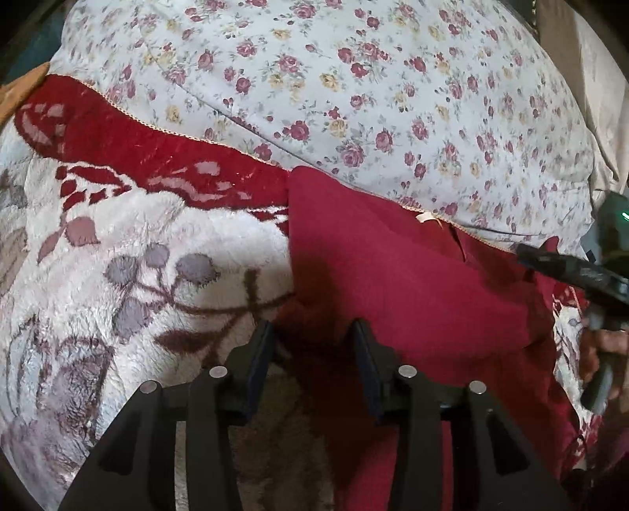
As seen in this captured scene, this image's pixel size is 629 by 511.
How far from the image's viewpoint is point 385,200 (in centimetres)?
28.2

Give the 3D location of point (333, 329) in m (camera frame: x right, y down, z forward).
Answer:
(0.010, 0.033, 0.118)

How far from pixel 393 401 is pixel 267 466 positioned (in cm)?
6.9

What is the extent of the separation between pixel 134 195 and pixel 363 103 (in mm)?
278

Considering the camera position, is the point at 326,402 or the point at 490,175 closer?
the point at 326,402

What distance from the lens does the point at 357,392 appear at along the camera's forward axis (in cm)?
10.9

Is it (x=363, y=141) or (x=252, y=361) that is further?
(x=363, y=141)

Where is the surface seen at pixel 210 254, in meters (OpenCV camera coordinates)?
(-0.069, -0.006, 0.149)

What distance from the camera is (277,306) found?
5.52 inches

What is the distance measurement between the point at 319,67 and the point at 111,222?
0.946 feet

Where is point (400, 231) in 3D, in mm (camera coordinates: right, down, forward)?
(90, -33, 240)

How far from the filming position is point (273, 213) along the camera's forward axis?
0.203 m

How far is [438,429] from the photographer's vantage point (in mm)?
48

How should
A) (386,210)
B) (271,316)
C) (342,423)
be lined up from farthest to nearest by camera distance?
(386,210)
(271,316)
(342,423)

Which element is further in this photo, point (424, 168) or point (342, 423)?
point (424, 168)

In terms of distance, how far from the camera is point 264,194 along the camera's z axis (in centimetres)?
22.5

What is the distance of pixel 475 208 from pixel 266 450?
0.424 meters

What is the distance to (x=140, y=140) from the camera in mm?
212

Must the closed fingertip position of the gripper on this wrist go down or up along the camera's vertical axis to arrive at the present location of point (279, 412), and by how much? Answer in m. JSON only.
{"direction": "down", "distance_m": 0.037}

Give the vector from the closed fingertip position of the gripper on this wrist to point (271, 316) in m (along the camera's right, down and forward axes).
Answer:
(-0.024, -0.005, 0.004)

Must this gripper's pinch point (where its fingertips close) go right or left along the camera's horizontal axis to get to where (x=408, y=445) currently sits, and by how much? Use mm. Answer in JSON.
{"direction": "right", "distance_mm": 24}

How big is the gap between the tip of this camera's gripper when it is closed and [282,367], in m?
0.029

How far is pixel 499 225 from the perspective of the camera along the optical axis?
0.355 meters

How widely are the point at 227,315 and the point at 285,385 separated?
50 millimetres

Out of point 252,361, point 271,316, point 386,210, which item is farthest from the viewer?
point 386,210

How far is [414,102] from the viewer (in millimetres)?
259

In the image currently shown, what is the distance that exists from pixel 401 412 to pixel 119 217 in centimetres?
21.4
